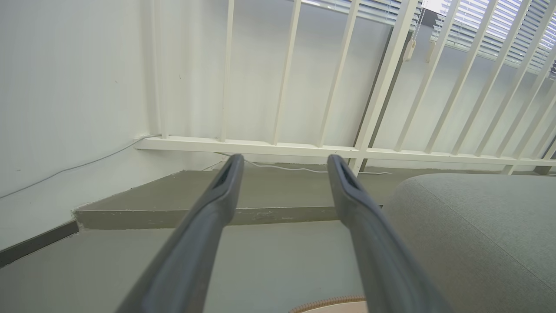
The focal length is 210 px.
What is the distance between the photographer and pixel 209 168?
91.6 cm

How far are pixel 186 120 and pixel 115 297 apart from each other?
564 millimetres

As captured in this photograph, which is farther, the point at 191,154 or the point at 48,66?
the point at 191,154

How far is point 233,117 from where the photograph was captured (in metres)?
0.950

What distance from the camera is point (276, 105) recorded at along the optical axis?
0.969m

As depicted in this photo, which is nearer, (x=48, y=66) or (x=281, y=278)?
(x=48, y=66)

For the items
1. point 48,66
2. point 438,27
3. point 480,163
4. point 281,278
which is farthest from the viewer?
point 480,163

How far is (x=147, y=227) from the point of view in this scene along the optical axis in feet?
2.166

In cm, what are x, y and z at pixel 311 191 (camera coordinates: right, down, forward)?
(14.4, 17.3, 86.5)

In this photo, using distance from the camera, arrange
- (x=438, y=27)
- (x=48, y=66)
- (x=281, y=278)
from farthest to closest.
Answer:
(x=438, y=27), (x=281, y=278), (x=48, y=66)

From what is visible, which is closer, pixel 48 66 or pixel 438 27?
pixel 48 66

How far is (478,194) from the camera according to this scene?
0.500 metres

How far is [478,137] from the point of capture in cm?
106.4

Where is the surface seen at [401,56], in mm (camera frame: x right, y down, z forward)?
(550, -408, 908)

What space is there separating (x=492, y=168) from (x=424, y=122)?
61.0 cm

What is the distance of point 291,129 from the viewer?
3.419ft

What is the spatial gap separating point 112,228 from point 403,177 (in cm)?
127.7

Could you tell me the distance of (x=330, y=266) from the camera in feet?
2.120

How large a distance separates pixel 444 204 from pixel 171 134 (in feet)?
2.793

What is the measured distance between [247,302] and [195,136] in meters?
0.614

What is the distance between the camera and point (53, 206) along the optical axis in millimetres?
533

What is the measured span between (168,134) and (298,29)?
25.29 inches

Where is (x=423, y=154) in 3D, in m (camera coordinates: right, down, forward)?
(0.684, 0.025, 0.959)
